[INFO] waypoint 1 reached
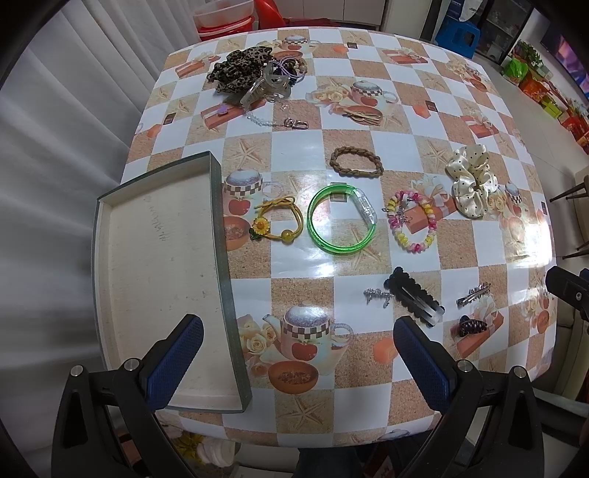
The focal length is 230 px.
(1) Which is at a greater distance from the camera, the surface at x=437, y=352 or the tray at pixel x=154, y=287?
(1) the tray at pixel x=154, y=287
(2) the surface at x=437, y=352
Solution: (1)
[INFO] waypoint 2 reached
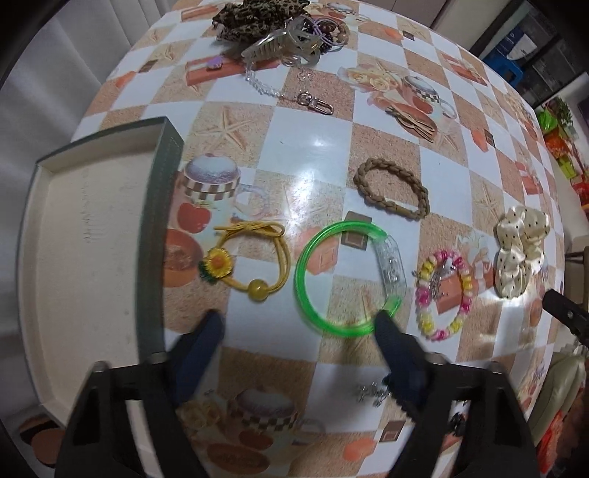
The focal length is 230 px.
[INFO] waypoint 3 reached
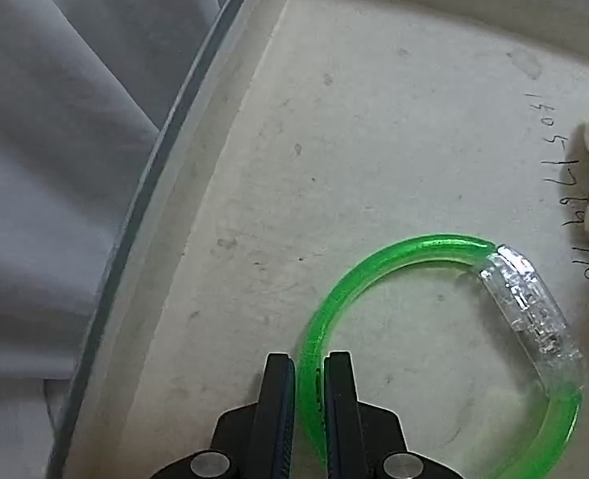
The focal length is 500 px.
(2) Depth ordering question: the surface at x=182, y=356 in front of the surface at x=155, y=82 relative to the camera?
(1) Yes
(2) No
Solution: (1)
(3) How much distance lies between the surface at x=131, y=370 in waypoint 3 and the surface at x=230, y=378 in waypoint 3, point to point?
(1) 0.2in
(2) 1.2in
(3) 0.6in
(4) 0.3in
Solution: (2)
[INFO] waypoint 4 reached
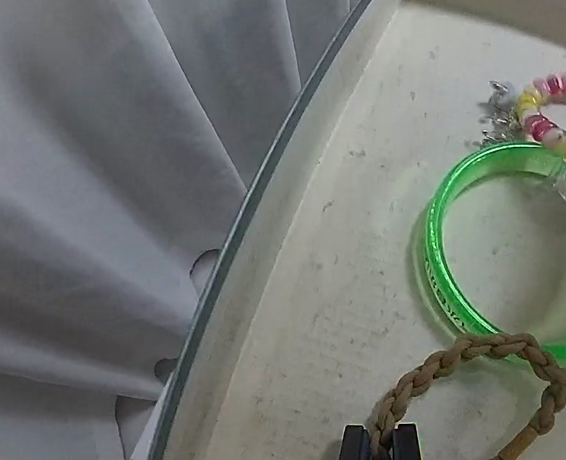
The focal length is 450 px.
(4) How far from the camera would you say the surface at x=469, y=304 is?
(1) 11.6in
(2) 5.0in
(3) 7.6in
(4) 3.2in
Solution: (2)
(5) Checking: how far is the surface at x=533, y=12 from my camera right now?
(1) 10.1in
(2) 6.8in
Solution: (2)
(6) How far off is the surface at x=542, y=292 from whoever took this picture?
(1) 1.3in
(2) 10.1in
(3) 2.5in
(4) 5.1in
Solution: (4)
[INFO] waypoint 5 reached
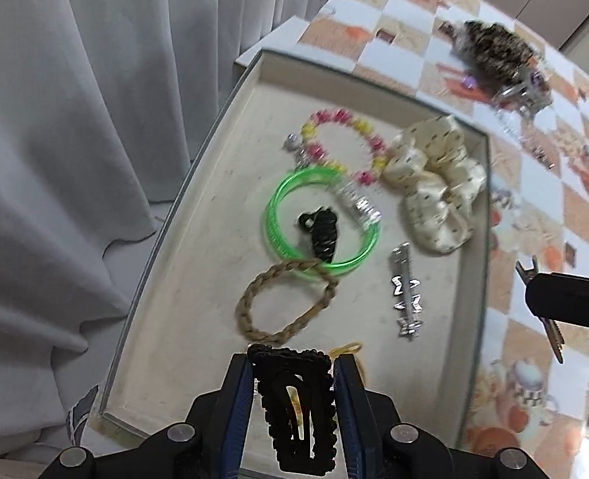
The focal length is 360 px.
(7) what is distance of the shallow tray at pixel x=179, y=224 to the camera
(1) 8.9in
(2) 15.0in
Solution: (1)
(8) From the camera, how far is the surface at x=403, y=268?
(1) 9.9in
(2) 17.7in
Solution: (1)
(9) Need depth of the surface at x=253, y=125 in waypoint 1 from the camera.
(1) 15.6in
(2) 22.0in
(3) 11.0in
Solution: (3)
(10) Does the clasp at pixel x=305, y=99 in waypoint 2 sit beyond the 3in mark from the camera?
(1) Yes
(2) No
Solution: (1)
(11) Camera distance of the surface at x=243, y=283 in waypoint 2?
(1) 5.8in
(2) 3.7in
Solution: (1)
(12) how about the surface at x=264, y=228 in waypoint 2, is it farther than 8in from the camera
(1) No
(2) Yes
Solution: (1)
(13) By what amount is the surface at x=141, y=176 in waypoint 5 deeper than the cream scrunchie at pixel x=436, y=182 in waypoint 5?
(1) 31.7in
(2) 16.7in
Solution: (2)
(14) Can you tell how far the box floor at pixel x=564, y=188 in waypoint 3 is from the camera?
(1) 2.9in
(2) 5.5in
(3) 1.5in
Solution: (2)
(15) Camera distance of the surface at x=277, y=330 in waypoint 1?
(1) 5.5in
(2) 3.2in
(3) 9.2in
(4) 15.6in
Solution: (3)
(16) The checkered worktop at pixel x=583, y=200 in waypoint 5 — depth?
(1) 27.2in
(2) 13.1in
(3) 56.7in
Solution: (2)
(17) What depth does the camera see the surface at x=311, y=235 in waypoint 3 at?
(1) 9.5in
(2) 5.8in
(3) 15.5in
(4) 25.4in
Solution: (2)
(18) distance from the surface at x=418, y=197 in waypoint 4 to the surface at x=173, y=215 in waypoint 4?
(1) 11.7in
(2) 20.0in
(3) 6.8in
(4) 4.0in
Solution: (2)
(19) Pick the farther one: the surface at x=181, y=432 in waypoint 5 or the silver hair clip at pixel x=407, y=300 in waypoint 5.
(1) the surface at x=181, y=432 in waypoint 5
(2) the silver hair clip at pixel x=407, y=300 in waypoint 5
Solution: (2)
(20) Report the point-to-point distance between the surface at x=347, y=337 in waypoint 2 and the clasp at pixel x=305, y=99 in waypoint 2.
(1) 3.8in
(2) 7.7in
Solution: (2)
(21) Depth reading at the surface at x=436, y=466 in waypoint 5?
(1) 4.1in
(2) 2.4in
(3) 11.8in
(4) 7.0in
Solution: (2)
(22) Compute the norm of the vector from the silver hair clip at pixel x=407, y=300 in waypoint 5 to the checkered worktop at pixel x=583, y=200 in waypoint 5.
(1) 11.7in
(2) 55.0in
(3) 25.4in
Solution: (1)
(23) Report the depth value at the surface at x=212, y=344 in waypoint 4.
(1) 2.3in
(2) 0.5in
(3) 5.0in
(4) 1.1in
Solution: (3)
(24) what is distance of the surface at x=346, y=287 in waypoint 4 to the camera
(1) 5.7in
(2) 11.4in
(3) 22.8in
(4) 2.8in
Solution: (1)
